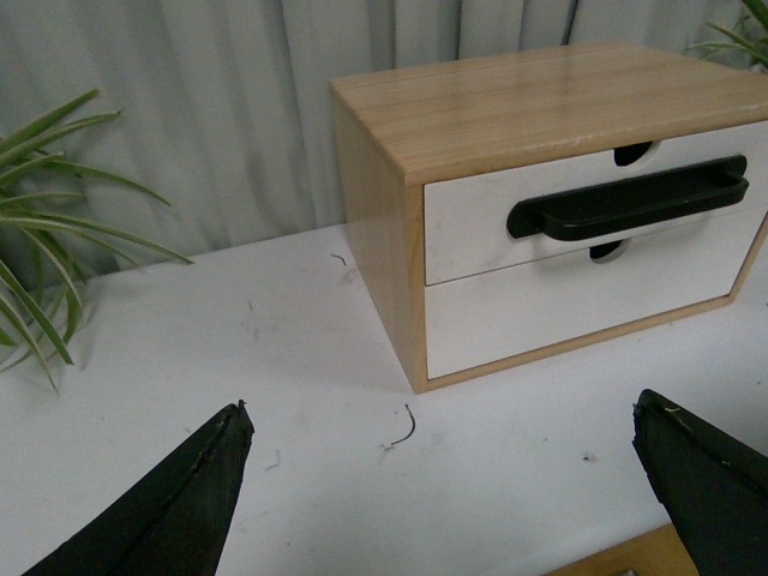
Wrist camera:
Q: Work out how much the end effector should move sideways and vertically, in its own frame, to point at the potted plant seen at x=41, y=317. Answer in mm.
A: Shift 313 millimeters to the left and 159 millimeters down.
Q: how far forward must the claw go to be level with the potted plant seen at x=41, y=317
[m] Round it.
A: 0.28 meters forward.
